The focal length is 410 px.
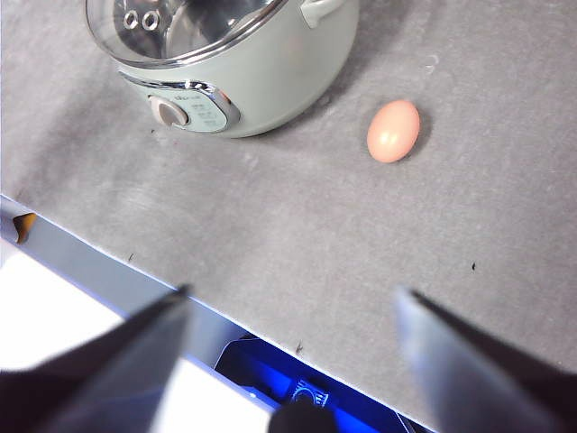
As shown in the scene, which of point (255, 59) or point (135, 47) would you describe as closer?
point (255, 59)

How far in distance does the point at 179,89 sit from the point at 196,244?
160mm

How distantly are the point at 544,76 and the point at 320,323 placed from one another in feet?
0.971

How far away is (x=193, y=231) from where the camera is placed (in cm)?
43.6

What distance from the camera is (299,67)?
0.360 metres

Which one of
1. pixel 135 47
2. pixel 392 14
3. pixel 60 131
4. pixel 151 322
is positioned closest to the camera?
pixel 151 322

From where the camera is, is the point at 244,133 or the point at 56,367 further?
the point at 244,133

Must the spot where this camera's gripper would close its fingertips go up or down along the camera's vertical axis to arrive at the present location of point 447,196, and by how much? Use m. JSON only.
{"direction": "up", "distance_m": 0.043}

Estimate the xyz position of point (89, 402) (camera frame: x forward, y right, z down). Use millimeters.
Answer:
(78, -39, 36)

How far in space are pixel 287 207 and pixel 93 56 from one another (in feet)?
1.321

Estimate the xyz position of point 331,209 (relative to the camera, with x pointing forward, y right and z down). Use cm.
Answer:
(39.1, 3.4, -0.5)

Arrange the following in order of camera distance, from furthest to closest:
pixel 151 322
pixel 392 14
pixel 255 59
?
pixel 392 14 > pixel 255 59 > pixel 151 322

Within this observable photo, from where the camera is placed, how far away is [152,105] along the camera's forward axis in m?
0.375

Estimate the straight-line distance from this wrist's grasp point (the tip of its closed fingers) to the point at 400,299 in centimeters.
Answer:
23.3

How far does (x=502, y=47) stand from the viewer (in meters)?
0.384

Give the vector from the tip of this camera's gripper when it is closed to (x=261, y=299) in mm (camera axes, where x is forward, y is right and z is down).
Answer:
(252, -32, 54)

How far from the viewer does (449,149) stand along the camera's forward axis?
0.371 meters

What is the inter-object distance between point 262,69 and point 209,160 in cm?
14.9

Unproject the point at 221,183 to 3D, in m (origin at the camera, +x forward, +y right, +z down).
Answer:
(0.443, -0.081, -0.035)

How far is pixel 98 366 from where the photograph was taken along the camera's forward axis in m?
0.081

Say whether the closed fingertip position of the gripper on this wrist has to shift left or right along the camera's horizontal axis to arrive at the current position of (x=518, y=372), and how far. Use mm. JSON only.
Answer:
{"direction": "right", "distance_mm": 45}

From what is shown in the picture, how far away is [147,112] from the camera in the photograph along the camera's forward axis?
51.6cm

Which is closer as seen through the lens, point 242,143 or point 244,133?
point 244,133

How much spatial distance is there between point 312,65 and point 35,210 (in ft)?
1.322

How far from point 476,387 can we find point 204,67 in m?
0.304

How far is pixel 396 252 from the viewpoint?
357 millimetres

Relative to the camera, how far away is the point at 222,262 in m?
0.412
